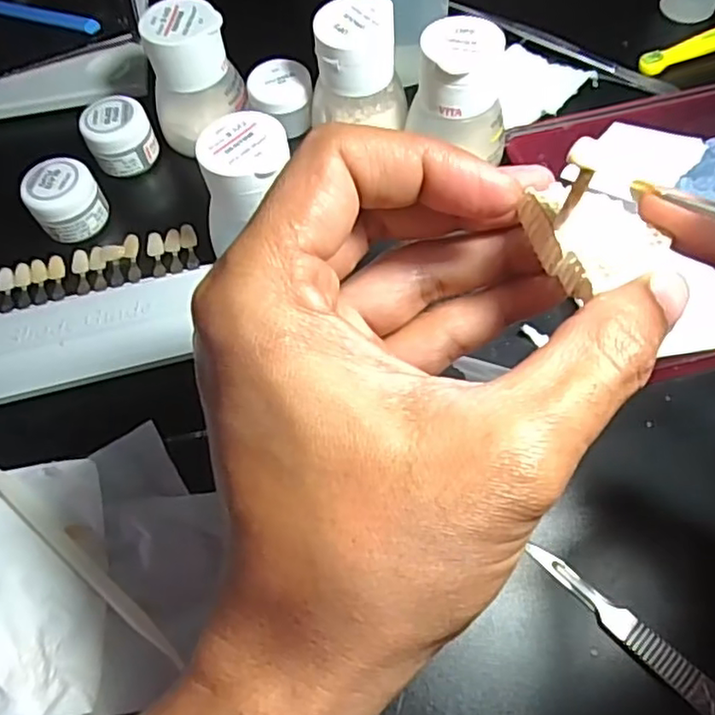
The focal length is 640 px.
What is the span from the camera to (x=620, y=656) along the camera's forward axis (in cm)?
21.3

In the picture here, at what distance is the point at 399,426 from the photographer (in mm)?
128

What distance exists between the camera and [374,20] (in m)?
0.29

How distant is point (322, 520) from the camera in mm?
123

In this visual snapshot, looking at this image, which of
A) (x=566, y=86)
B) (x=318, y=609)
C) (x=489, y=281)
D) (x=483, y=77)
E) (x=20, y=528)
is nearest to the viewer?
(x=318, y=609)

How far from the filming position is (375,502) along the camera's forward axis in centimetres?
12.2

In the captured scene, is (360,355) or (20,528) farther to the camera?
(20,528)

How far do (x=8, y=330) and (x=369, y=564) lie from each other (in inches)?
9.33

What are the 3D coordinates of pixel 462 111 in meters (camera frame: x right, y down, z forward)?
(0.047, -0.111, 0.290)

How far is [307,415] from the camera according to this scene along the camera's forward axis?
127mm

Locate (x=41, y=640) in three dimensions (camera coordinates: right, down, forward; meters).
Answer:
(-0.105, 0.094, 0.212)

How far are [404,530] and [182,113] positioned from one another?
0.28 m

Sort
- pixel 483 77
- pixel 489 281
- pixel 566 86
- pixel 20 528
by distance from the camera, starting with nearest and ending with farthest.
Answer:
pixel 489 281, pixel 20 528, pixel 483 77, pixel 566 86

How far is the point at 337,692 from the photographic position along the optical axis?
0.13 metres

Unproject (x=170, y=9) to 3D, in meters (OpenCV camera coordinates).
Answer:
(-0.089, -0.164, 0.303)

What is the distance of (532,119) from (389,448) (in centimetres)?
26.4

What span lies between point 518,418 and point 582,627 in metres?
0.13

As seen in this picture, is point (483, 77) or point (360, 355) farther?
point (483, 77)

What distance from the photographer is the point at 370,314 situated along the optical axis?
17.5 cm

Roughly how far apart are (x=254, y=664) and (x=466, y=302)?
10.6cm

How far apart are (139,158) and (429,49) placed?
155 mm

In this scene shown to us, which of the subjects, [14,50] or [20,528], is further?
[14,50]

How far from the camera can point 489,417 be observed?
0.408ft
